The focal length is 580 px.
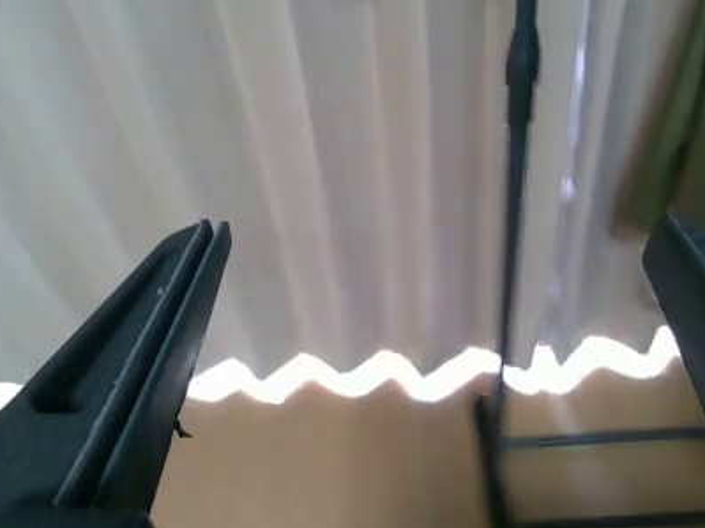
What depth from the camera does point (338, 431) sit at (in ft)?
3.841

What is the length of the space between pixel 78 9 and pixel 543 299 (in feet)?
2.982

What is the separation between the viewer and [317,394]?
1.238 metres

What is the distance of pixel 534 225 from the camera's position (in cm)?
98.3

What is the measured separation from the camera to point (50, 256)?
111.5 centimetres

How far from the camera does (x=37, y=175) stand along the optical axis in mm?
983

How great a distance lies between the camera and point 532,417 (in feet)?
3.790

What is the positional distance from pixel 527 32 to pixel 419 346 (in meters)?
0.869

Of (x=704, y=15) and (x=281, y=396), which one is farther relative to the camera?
(x=281, y=396)

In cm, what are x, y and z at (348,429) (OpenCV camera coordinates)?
(-0.4, 33.6, 116.8)

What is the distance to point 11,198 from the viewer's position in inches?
40.05

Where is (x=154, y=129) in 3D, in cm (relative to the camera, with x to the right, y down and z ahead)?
(-30.5, -20.9, 91.4)

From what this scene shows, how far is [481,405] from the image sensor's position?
1164 millimetres

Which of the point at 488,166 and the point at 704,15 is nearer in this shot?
the point at 704,15

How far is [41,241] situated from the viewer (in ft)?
3.567

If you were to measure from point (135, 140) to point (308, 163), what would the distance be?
272 millimetres

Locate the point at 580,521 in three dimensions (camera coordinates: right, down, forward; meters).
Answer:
(0.412, 0.466, 1.006)

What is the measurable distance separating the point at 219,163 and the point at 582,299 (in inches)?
28.78

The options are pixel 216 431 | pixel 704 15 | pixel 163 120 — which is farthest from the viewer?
pixel 216 431

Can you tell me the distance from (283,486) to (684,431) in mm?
796

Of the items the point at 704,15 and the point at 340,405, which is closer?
the point at 704,15

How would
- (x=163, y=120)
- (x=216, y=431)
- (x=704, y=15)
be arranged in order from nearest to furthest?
(x=704, y=15) < (x=163, y=120) < (x=216, y=431)

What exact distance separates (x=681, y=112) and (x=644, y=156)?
91 millimetres
